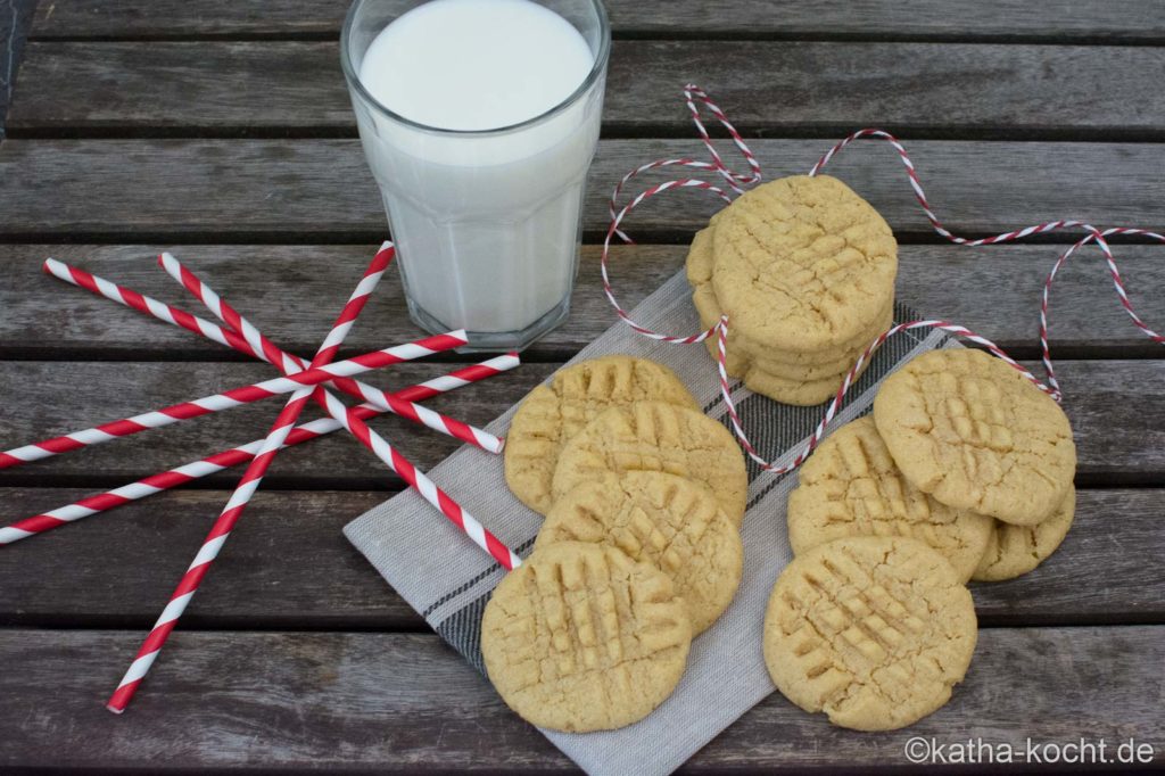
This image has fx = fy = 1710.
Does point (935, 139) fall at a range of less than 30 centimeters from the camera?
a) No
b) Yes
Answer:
a
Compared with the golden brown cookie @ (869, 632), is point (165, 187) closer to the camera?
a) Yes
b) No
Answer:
b
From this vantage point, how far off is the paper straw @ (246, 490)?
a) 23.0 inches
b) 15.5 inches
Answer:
a
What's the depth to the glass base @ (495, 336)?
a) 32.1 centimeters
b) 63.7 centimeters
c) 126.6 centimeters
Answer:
b
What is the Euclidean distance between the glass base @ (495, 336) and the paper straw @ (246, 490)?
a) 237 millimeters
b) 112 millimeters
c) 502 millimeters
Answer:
b
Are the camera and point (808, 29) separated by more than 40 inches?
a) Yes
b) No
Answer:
b
